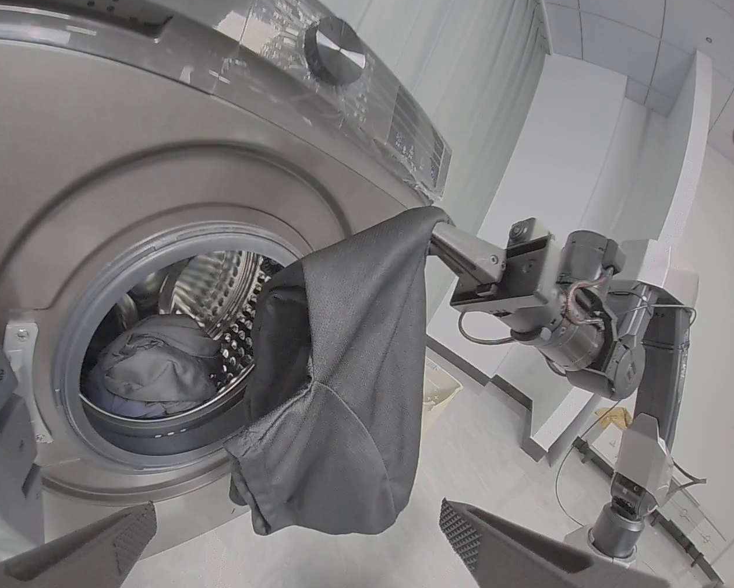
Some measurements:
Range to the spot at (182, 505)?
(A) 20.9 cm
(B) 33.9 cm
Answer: B
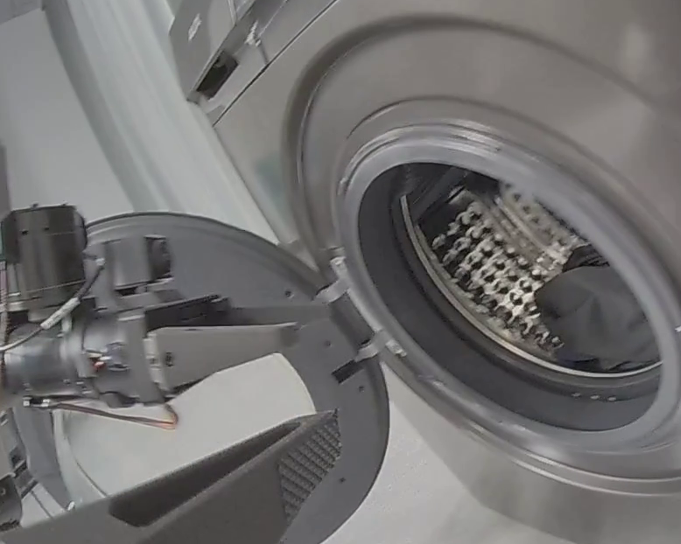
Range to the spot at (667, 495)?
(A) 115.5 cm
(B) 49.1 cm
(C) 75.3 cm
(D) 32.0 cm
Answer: D
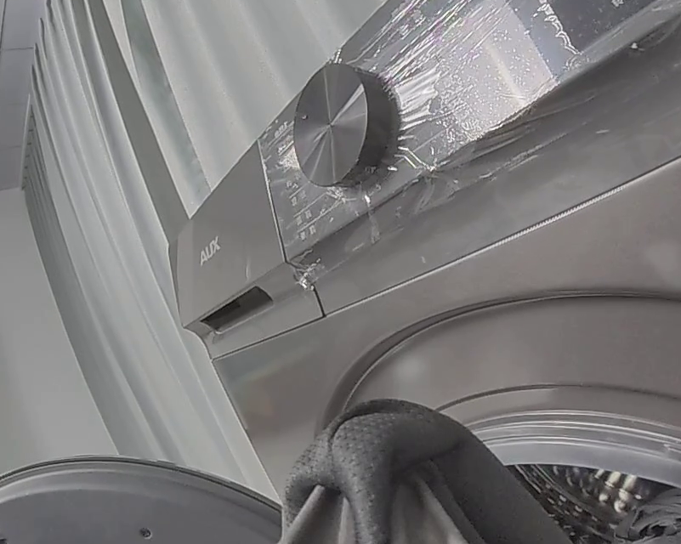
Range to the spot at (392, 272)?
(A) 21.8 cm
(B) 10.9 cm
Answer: A
